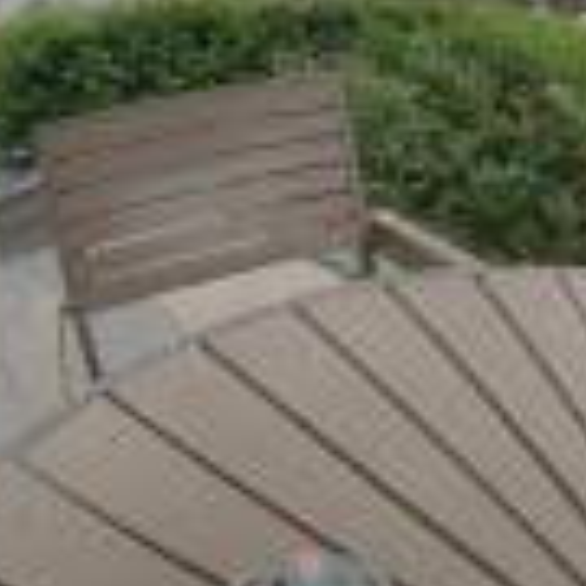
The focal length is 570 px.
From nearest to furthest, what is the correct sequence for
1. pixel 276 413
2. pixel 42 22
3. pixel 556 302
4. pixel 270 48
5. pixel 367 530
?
pixel 367 530 < pixel 276 413 < pixel 556 302 < pixel 42 22 < pixel 270 48

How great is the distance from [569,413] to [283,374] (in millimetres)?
167

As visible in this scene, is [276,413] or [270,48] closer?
[276,413]

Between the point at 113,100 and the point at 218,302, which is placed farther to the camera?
the point at 113,100

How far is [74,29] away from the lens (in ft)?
8.57

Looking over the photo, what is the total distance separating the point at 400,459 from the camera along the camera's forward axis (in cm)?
26.6

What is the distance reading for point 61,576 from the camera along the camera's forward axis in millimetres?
211

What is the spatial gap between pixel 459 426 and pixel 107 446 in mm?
188

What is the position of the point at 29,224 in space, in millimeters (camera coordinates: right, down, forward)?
(-1306, -388, 2624)

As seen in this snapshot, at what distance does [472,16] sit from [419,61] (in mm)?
766

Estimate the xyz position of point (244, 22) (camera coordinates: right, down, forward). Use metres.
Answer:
(-0.300, -1.633, 3.122)

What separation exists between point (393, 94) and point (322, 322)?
1.97 meters

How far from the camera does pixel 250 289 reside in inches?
82.35

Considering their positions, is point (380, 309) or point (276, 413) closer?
point (276, 413)

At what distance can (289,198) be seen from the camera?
87.0cm

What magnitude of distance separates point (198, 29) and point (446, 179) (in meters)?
1.78

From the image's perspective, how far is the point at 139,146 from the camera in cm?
79.4

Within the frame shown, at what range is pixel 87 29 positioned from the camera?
2.65 metres

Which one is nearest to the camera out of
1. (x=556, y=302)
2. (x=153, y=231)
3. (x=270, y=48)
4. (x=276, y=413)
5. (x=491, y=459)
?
(x=491, y=459)

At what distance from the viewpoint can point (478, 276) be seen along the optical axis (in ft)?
1.42

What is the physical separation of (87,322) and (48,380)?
0.22m

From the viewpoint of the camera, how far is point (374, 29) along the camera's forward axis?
3.04 metres

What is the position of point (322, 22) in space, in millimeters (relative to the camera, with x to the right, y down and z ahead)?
(161, -1723, 3300)
